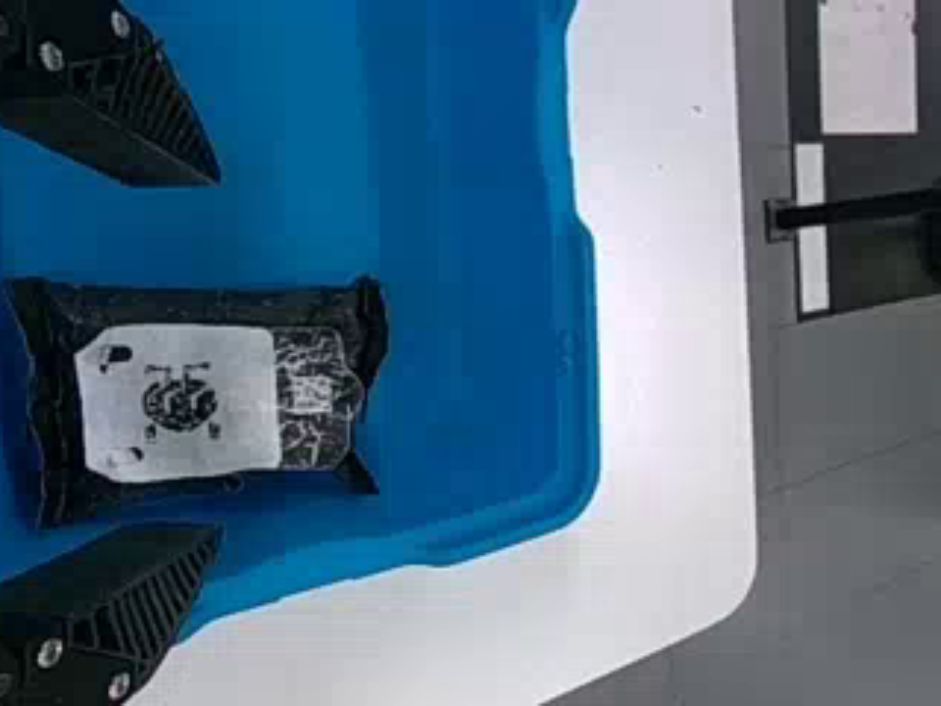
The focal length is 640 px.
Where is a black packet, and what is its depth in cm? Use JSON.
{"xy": [321, 322], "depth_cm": 24.3}
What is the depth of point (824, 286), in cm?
160.3
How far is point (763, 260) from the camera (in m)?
1.500
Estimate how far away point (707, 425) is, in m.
0.391
